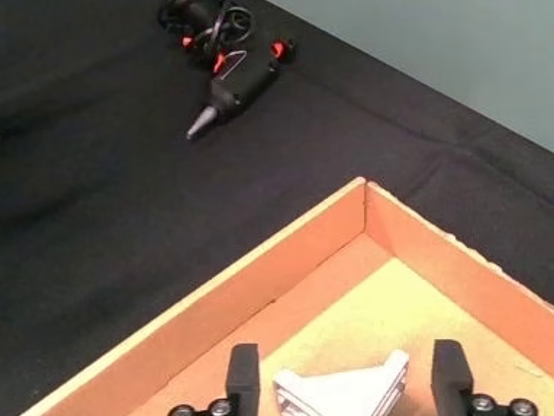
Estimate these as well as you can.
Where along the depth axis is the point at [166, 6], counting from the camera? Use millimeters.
426 mm
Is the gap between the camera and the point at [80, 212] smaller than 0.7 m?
yes
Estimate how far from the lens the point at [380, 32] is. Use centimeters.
81.0 cm
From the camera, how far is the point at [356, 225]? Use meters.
0.308 m
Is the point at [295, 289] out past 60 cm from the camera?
no
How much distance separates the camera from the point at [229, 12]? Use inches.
15.9 in
